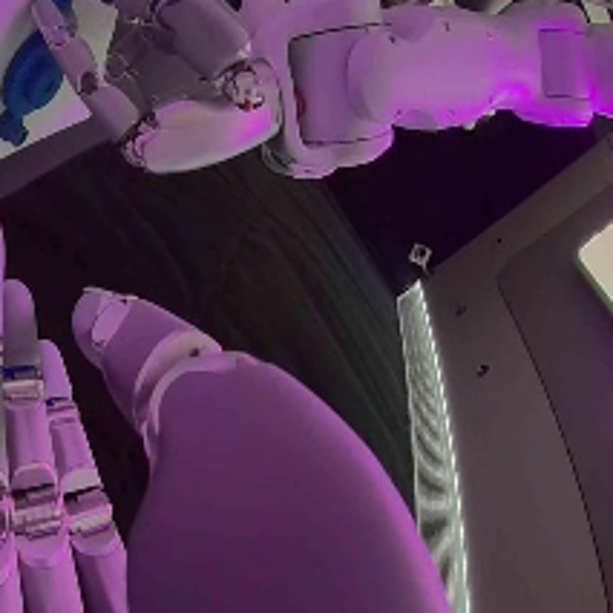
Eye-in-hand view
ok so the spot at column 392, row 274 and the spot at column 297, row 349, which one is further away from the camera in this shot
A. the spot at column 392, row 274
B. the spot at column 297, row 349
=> A. the spot at column 392, row 274
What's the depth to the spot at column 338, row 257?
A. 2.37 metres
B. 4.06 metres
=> A. 2.37 metres
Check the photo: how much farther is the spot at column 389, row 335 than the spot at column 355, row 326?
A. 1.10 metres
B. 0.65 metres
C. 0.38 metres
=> B. 0.65 metres
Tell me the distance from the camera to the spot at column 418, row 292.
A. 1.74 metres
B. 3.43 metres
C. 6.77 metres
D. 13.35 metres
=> B. 3.43 metres
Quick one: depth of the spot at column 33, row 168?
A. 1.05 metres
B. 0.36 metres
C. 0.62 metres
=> B. 0.36 metres
